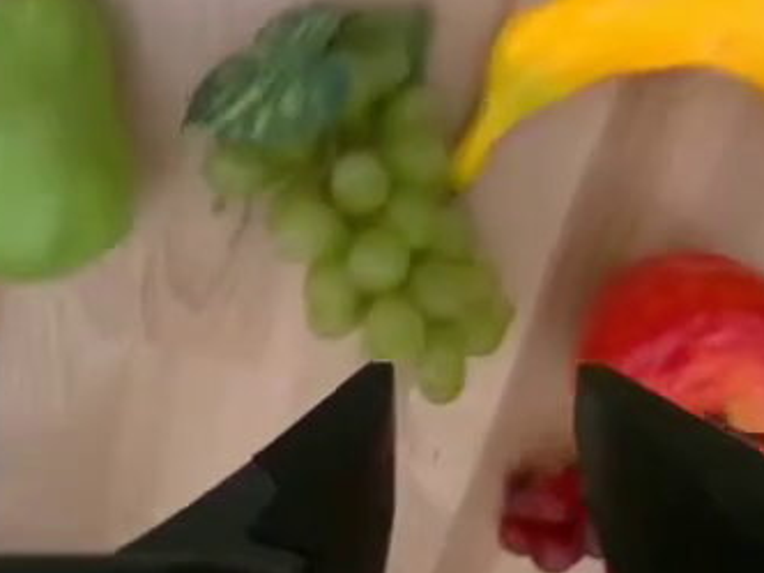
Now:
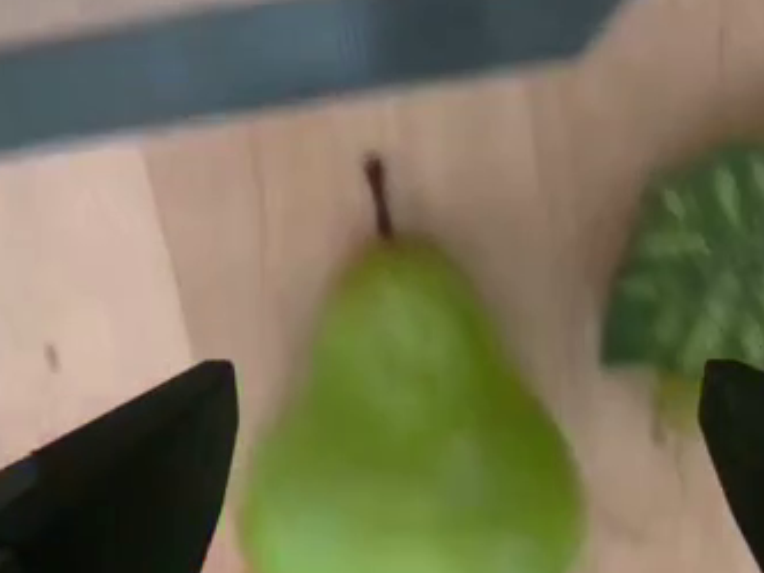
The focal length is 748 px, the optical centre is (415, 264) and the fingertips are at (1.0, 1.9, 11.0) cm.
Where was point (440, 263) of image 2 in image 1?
out of view
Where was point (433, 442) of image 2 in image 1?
[11, 97]
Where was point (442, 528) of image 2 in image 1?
out of view
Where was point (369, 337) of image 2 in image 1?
out of view
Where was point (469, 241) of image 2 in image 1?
[130, 4]
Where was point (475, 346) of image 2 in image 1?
[81, 58]
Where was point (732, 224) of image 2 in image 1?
[289, 45]
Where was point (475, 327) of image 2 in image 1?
[86, 46]
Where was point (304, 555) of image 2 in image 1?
out of view
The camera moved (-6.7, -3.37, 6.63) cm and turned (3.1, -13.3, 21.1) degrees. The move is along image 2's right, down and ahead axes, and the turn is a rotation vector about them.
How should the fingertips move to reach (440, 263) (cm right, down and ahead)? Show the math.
In image 1: out of view, so can't triangulate
Depth ≈ 16.5 cm
Right of the camera = (x − centre x) × depth / focal length = (440 − 415) × 16.5 / 748 = 0.6 cm
Down from the camera = (y − centre y) × depth / focal length = (263 − 264) × 16.5 / 748 = 0.0 cm
Offset = (right, down, depth) − fingertips = (0.6, 0.0, 16.5) − (1.0, 1.9, 11.0) = (-0.4, -1.9, 5.5) cm
Between the fingers? no
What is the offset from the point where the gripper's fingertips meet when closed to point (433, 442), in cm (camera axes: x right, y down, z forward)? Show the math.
In image 1: (11, 97)
Lens distortion: small
With the camera's turn undone = (11, 97) rotated by (-3.1, 13.3, -21.1) degrees = (190, 263)
Parallax in x = 190 − 433 = -243 px
Pixels from centre = 190 − 415 = -225 px
Depth = (focal length × move right − pixels from centre × move ahead) / parallax = (748 × (-6.7) − (-225) × 6.63) / (-243) = (-5011.6 − (-1491.75)) / (-243) = -3519.85 / (-243) = 14.5 cm
Right of the camera = (x − centre x) × depth / focal length = (433 − 415) × 14.5 / 748 = 0.3 cm
Down from the camera = (y − centre y) × depth / focal length = (442 − 264) × 14.5 / 748 = 3.5 cm
Offset = (right, down, depth) − fingertips = (0.3, 3.5, 14.5) − (1.0, 1.9, 11.0) = (-0.7, 1.6, 3.5) cm
Between the fingers? no
